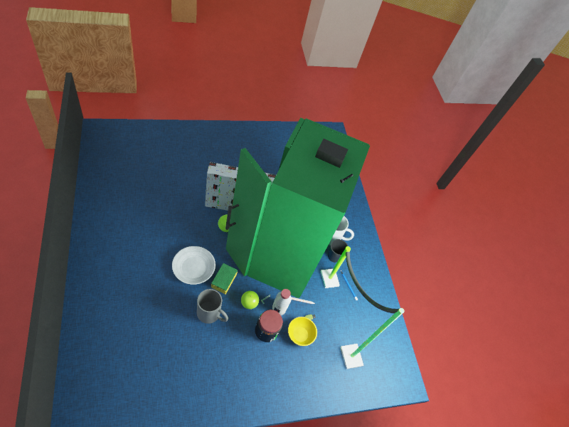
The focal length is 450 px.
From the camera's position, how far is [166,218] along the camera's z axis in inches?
64.85

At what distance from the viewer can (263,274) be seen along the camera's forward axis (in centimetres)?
152.6

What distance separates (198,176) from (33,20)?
1380 millimetres

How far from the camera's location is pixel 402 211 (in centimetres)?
267.5

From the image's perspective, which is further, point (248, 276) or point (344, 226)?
point (344, 226)

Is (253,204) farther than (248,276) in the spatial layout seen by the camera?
No

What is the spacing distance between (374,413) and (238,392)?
91.3cm

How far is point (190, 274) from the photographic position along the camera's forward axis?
1.54 meters

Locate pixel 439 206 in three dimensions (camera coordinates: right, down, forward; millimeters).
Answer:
(959, -46, 2754)

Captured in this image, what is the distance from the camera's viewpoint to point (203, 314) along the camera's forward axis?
55.19 inches

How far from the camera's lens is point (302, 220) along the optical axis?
1206 mm

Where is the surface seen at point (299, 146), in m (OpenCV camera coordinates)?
(0.042, -0.183, 1.215)

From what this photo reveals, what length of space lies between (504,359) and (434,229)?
0.78 m

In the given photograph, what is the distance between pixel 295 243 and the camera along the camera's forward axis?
51.41 inches

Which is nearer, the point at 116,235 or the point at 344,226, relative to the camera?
the point at 116,235

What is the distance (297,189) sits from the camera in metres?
1.13

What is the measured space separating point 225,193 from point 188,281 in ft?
1.12
